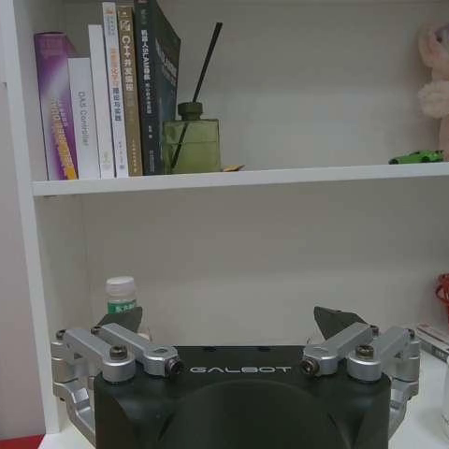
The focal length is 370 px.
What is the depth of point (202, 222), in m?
0.739
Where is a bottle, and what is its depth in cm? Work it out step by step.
Location: (120, 289)
Endpoints: (108, 296), (136, 293)
Span in pixels = sqrt((136 - 108)^2 + (296 - 293)^2) = 28 px
Real span ≈ 3.9 cm
Distance = focal length * real span / span in pixels = 370 * 3.9 / 28 = 51.5 cm
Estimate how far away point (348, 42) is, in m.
0.724
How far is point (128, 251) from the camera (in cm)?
73.3
